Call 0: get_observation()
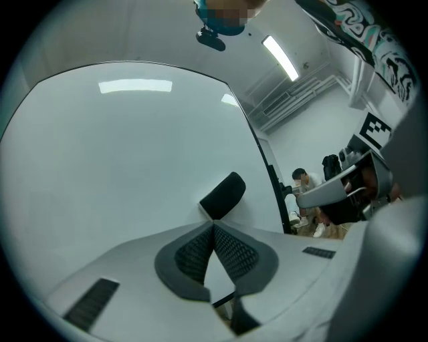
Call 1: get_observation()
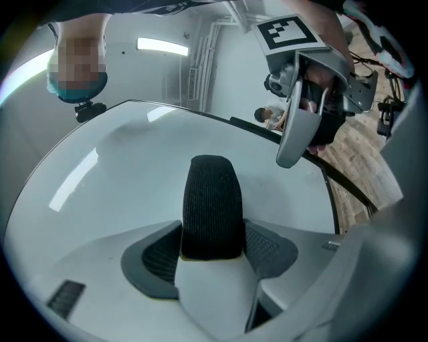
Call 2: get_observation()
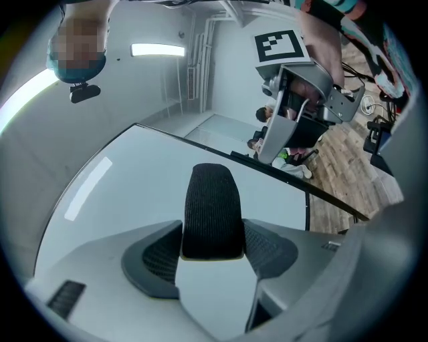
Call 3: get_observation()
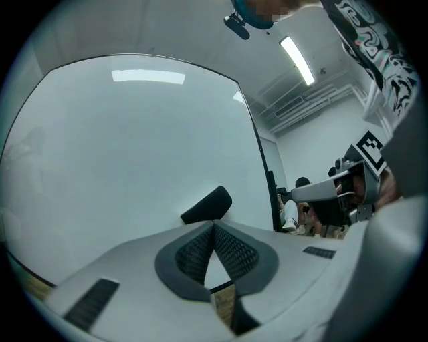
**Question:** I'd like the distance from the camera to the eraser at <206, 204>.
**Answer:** 0.19 m

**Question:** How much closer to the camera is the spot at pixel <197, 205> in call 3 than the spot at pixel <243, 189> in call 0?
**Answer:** 0.03 m

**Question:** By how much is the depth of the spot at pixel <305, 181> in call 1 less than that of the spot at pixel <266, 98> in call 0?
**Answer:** 2.38 m

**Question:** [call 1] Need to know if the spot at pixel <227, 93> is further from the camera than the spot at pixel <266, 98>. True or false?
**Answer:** true

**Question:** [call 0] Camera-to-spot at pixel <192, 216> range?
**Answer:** 0.18 m

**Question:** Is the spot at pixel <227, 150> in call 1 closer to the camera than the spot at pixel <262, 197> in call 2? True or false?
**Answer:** true

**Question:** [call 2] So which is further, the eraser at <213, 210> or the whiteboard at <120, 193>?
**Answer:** the whiteboard

